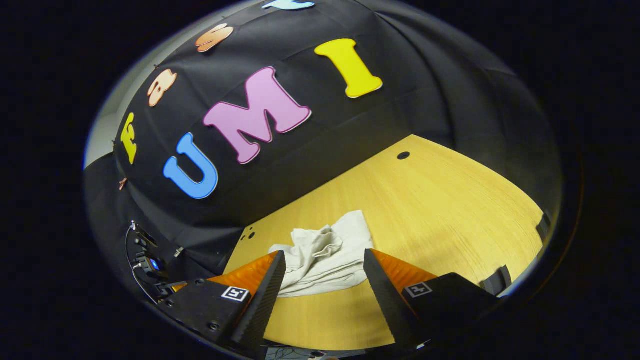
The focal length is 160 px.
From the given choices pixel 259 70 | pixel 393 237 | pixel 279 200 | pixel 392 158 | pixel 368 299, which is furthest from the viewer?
pixel 279 200

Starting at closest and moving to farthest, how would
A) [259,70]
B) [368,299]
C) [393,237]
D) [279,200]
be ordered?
[368,299], [393,237], [259,70], [279,200]

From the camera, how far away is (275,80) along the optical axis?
0.458m

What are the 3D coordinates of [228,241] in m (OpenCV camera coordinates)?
(-0.615, 0.431, 0.877)

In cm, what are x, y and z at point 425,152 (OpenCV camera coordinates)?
(40.7, -14.1, 51.8)

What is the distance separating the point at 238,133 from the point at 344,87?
1.533 feet

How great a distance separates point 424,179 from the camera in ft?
1.373

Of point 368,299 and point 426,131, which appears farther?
point 426,131

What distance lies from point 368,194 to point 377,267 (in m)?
0.436

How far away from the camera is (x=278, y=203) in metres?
0.799

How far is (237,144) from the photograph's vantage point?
58.0 cm

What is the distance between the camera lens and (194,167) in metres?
0.582

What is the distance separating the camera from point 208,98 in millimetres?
435

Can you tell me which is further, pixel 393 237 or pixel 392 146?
pixel 392 146

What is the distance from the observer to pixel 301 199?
0.801 meters

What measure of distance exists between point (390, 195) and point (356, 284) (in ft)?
1.021

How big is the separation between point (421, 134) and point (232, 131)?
2.891 feet

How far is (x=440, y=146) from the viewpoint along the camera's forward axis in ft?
1.583

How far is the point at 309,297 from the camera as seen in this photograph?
11.43 inches

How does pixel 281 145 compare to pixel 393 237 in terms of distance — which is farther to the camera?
pixel 281 145

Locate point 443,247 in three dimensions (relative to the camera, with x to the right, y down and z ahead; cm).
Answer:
(24.6, 14.5, 22.8)

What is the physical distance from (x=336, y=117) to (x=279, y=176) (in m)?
0.380

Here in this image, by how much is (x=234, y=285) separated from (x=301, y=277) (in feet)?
1.029
